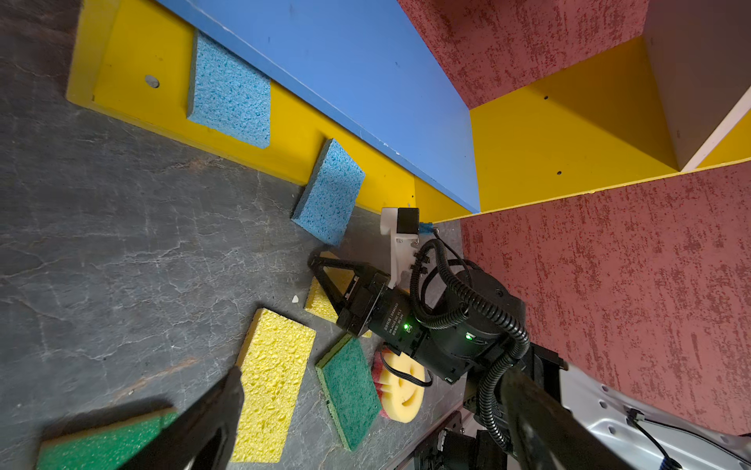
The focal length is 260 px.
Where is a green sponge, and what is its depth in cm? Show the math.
Pixel: (342, 369)
Endpoints: (335, 345), (364, 436)
Span in pixels = √((364 − 335)² + (436 − 345)²) = 96 px
True span ≈ 12.1 cm
Depth = focal length × true span ÷ span in pixels = 260 × 12.1 ÷ 96 = 32.8 cm
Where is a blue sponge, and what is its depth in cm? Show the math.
Pixel: (230, 90)
Endpoints: (190, 85), (270, 93)
Span in pixels = √((270 − 190)² + (93 − 85)²) = 80 px
True span ≈ 7.8 cm
Depth = focal length × true span ÷ span in pixels = 260 × 7.8 ÷ 80 = 25.4 cm
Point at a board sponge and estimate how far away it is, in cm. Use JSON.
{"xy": [275, 353], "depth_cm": 27.3}
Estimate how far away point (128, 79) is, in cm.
21.3
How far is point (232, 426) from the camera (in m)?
0.087
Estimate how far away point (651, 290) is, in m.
0.591
